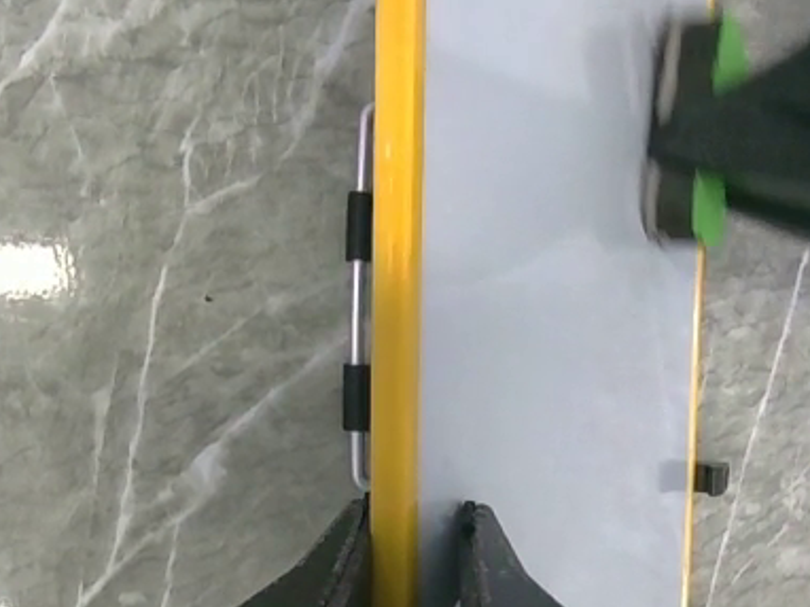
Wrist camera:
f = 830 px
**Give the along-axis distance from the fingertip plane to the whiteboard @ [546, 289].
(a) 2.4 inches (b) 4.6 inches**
(a)

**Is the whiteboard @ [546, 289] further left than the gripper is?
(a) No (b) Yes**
(a)

